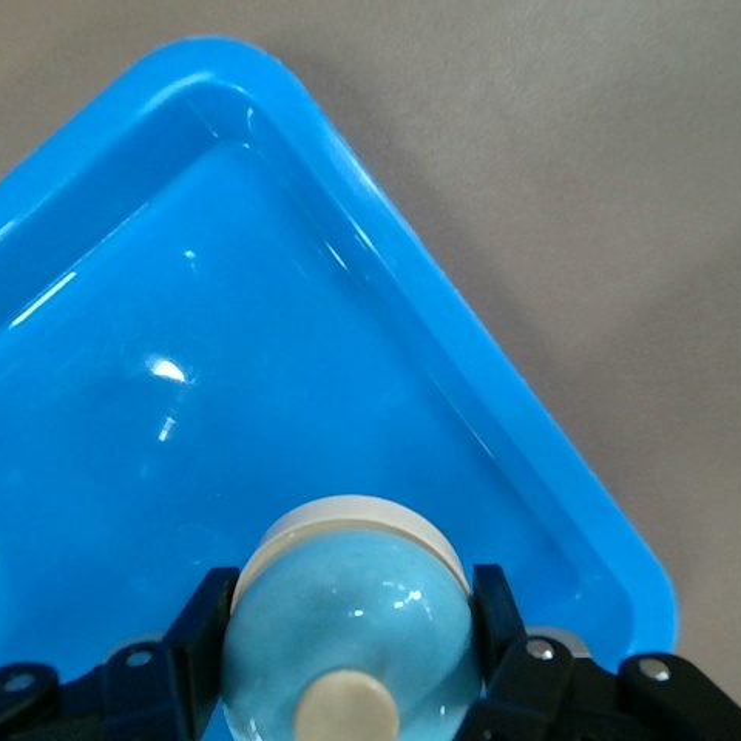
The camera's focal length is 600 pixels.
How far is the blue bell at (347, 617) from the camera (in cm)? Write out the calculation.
Real size ≈ 5.2 cm
Edges: (230, 617), (473, 617)
Apparent size = 473 − 230 = 243 px
Depth = focal length × real size / apparent size = 600 × 5.2 / 243 = 12.8 cm
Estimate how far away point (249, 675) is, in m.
0.119
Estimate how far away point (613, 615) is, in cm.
20.9
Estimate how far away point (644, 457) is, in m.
0.225
